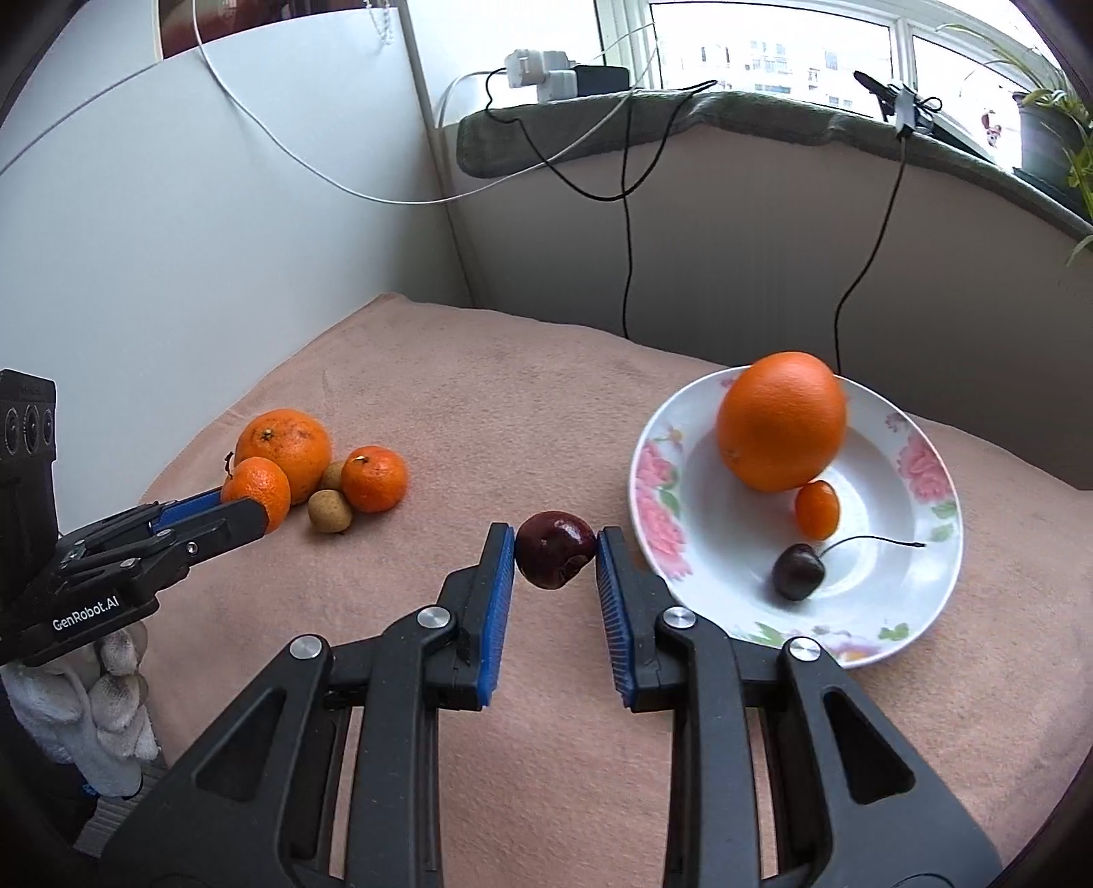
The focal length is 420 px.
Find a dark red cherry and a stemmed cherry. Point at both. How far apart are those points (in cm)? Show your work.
Dark red cherry: at (556, 559), depth ≈ 11.2 cm
Stemmed cherry: at (798, 571), depth ≈ 14.9 cm
Offset across the image ≈ 10.6 cm
Depth offset = 14.9 - 11.2 = 3.7 cm
Distance = √(offset across the image² + depth offset²) = √(10.6² + 3.7²) = 11.2 cm
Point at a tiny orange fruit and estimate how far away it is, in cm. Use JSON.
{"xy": [818, 509], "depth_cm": 16.5}
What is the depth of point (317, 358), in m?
0.395
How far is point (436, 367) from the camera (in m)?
0.338
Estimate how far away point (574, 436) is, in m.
0.258
